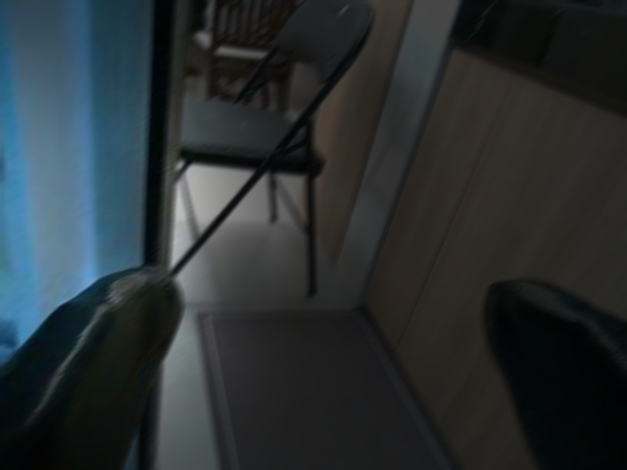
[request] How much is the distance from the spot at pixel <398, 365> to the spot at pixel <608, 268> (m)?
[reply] approximately 0.615 metres
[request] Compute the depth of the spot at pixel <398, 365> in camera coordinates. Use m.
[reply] approximately 1.265 metres
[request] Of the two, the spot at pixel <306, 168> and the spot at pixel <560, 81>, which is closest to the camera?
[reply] the spot at pixel <560, 81>
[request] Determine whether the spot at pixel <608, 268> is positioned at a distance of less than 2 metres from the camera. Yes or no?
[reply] yes
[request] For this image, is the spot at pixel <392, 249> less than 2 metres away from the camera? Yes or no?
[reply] yes
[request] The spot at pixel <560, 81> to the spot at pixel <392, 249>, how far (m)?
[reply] approximately 0.572 metres
